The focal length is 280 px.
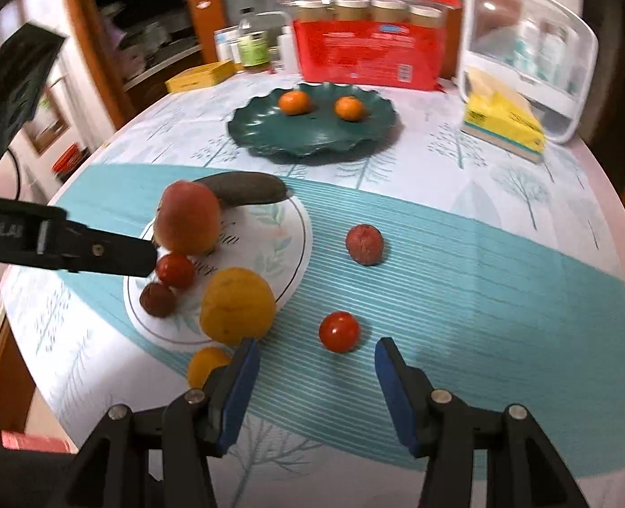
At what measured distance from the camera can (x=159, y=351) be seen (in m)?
0.195

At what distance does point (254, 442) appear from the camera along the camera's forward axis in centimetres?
15.1

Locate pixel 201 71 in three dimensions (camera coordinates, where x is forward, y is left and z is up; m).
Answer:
(0.580, 0.303, 0.502)

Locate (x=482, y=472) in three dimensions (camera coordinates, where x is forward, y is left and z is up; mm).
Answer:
(114, -119, -149)

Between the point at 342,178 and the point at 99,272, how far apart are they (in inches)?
10.06

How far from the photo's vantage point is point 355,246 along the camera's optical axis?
0.698ft

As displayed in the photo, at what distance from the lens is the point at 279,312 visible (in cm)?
20.8

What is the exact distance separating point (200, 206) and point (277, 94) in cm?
31.8

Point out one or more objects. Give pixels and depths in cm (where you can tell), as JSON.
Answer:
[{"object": "red package", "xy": [367, 60], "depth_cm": 42.6}, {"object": "white organiser", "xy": [526, 49]}, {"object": "yellow tissue box", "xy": [501, 126], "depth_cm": 30.1}, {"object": "yellow tin", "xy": [199, 75], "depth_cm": 58.1}, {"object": "loose tomato", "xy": [338, 331], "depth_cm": 17.1}, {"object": "lychee", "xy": [364, 244], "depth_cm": 20.8}]

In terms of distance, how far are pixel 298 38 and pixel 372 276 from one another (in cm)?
49.5

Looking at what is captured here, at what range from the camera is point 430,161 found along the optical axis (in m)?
0.306

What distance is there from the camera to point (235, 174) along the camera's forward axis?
0.270 metres

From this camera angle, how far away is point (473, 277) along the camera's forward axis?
20.7 centimetres

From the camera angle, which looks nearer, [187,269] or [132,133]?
[187,269]

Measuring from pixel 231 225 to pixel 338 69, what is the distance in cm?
41.7

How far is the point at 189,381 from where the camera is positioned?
15.8 centimetres

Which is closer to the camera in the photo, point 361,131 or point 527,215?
point 527,215

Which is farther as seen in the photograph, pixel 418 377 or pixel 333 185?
pixel 333 185
